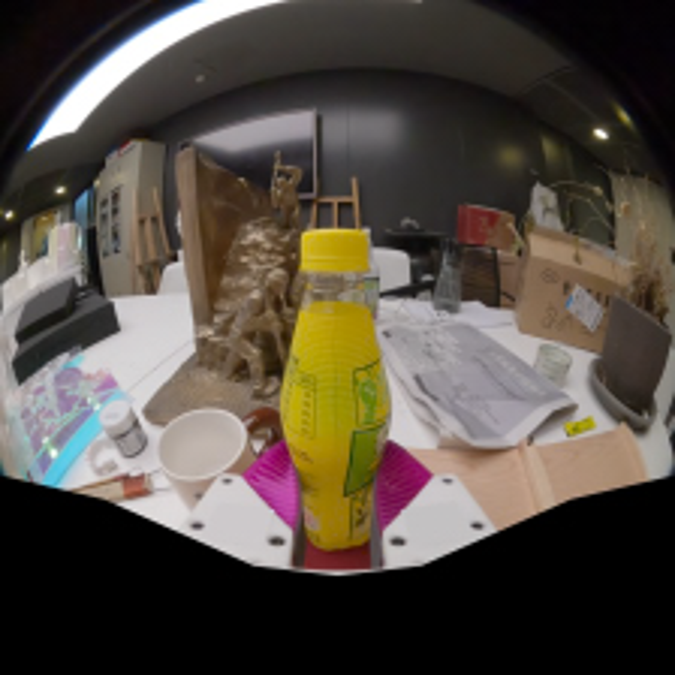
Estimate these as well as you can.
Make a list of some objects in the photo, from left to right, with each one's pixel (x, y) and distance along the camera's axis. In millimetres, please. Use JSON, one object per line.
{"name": "white cup", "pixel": [197, 447], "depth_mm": 210}
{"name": "bronze sculpture", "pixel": [245, 284], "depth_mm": 401}
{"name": "cardboard box", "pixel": [477, 224], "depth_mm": 1579}

